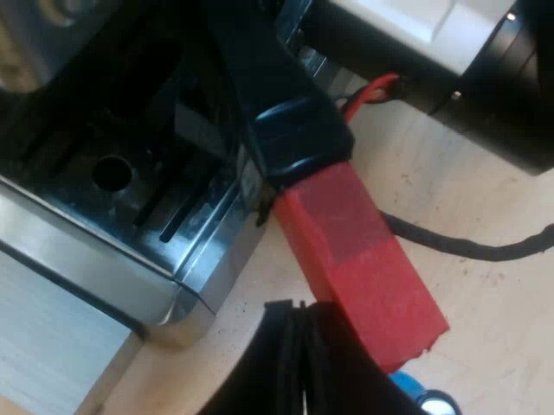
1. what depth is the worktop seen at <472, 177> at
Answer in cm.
That's 35.5 cm.
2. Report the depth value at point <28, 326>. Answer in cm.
Roughly 23.4 cm.
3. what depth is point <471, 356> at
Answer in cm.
The depth is 31.5 cm.
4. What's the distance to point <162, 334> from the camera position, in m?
About 0.258 m from the camera.
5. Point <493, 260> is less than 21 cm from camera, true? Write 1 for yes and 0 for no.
0
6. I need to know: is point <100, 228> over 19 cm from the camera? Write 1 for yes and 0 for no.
1
